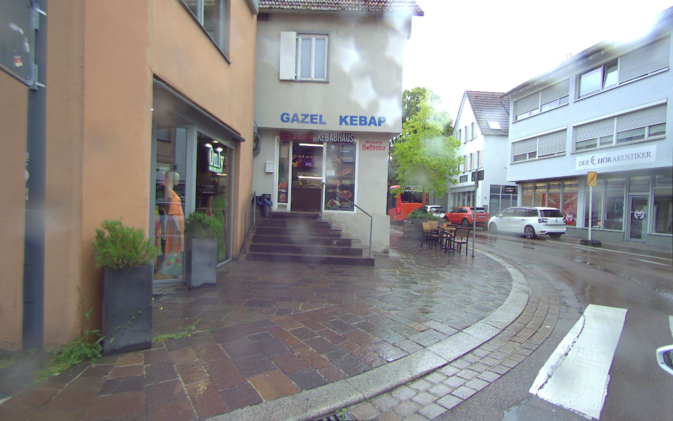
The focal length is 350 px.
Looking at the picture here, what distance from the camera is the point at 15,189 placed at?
3.06m

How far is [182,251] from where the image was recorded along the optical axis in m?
5.81

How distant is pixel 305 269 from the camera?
808cm

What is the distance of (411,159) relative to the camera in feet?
48.2

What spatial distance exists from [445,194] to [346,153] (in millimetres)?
31769

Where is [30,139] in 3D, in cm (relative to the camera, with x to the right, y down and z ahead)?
(-268, -61, 300)

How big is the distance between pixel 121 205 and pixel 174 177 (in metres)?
2.05

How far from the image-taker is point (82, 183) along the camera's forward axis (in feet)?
10.7

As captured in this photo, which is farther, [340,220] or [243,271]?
[340,220]

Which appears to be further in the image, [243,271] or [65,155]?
[243,271]

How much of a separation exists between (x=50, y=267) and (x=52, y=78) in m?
1.67

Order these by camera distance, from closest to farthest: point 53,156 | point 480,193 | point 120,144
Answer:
point 53,156 < point 120,144 < point 480,193

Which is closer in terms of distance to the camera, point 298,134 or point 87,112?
point 87,112

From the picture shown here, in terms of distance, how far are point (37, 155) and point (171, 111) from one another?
2468 mm

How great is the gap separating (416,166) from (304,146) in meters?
5.87

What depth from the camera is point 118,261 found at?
10.8 feet

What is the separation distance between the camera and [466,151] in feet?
102

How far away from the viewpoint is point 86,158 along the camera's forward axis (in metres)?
3.30

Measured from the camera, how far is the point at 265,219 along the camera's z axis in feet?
30.1

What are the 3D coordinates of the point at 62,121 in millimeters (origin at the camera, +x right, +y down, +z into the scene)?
(-2541, -808, 3170)

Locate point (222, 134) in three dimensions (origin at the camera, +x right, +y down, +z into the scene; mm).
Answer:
(-2504, -1626, 7431)

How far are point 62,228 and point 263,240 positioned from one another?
5.54 m

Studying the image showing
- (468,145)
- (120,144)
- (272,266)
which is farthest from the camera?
(468,145)
